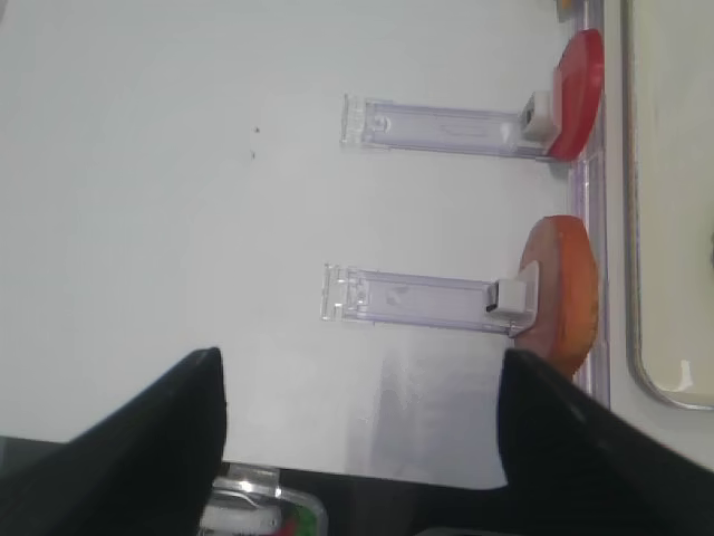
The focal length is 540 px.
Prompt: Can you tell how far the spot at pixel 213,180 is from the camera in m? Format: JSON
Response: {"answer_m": 0.391}

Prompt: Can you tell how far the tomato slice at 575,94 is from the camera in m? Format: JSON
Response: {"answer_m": 0.338}

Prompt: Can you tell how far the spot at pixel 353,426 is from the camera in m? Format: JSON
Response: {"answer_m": 0.346}

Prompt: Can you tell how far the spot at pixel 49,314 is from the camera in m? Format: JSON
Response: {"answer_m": 0.368}

